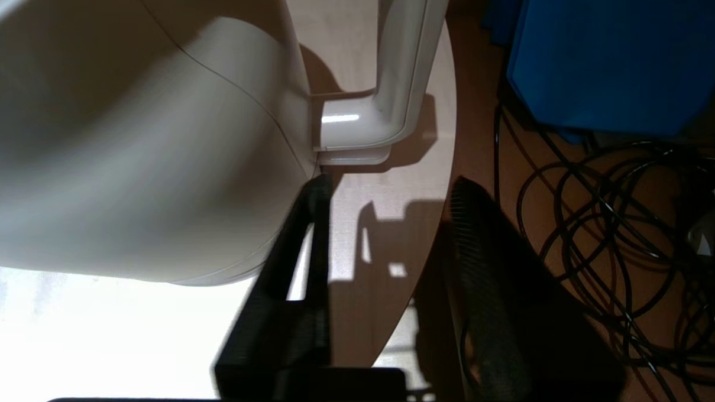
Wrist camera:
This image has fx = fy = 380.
Range to the spot at (225, 301)?
0.216 m

At what distance from the camera does the spot at (591, 252) appear?
0.507 m

camera to the spot at (362, 261) distance pls
0.220 m

